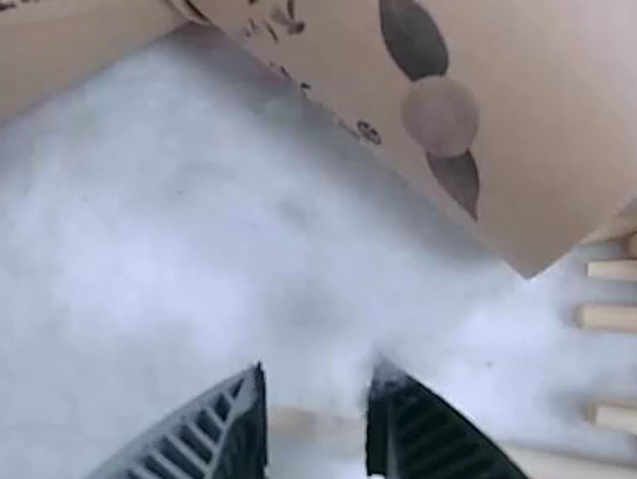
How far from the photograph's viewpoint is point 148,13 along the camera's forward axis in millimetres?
156

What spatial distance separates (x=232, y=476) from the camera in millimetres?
107

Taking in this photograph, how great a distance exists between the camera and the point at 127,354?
0.16m

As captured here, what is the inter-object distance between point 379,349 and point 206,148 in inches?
2.38

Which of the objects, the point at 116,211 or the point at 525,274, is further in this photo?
the point at 116,211

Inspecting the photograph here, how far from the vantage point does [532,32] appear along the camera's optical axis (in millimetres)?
113

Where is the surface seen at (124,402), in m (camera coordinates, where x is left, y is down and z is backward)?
(0.040, 0.034, -0.153)

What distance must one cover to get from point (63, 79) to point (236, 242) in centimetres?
5.1

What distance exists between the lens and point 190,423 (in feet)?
0.37

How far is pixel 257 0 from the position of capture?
131mm

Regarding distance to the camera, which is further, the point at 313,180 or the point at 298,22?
the point at 313,180

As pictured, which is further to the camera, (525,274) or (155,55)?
(155,55)

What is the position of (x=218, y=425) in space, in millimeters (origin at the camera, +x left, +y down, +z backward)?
(15, 28, -112)

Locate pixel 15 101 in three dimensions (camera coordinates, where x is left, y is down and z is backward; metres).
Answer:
(0.063, -0.029, -0.156)

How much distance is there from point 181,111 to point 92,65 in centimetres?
2.2

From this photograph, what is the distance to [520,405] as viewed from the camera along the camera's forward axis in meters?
0.15

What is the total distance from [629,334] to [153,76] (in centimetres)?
12.0

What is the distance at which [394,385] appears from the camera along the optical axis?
0.12m

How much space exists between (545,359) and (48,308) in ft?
0.34

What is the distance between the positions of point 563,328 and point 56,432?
0.11 metres

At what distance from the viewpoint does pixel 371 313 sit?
0.15m
